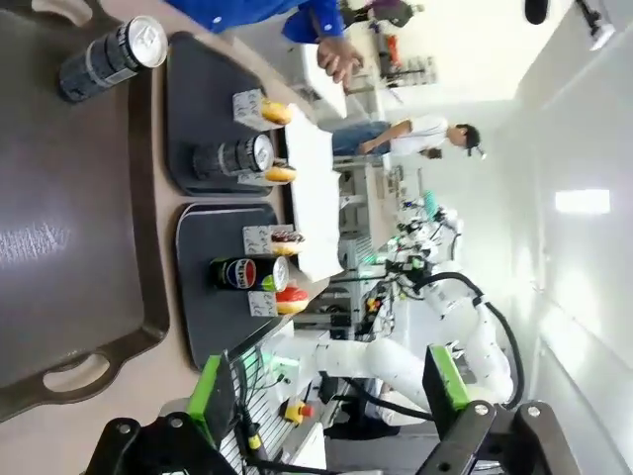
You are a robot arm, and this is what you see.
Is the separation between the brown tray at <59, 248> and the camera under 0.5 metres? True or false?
true
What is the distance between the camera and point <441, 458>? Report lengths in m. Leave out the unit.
0.070
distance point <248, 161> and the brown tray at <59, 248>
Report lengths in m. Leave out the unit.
0.267
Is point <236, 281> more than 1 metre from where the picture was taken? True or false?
false
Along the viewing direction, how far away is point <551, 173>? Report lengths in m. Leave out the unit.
3.243
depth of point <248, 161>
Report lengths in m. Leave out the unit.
0.468
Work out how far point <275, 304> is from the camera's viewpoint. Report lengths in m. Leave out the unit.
0.639
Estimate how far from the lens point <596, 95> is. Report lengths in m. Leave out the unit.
2.250
